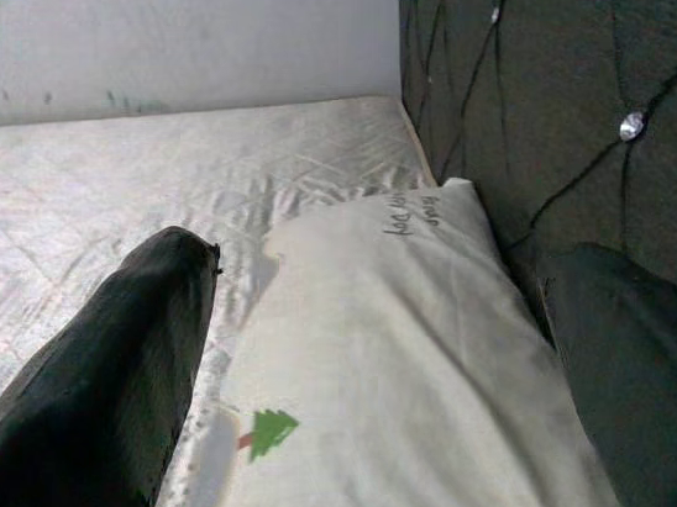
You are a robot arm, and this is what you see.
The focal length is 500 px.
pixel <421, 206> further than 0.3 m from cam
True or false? true
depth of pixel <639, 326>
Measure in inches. The depth is 2.8 in.
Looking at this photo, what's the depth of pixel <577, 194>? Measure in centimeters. Looks like 38.3 cm.
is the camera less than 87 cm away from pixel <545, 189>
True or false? true
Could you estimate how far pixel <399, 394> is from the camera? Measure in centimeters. The depth is 36.2 cm.
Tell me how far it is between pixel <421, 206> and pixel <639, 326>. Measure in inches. 20.6 in
